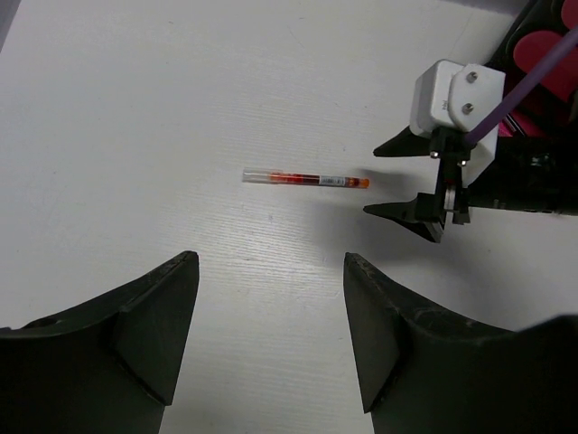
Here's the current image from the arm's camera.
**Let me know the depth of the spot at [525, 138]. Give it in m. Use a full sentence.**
The distance between the lens and the spot at [525, 138] is 0.256 metres.

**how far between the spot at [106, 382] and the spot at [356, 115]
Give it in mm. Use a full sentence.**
The Euclidean distance from the spot at [106, 382] to the spot at [356, 115] measures 412 millimetres.

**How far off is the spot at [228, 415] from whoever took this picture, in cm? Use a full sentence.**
From the viewpoint of this photo, the spot at [228, 415] is 32.9 centimetres away.

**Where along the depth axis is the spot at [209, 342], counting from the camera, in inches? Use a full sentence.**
Seen from the camera, the spot at [209, 342] lies at a depth of 13.5 inches.

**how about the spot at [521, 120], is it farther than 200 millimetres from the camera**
yep

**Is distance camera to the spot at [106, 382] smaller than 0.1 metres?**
yep

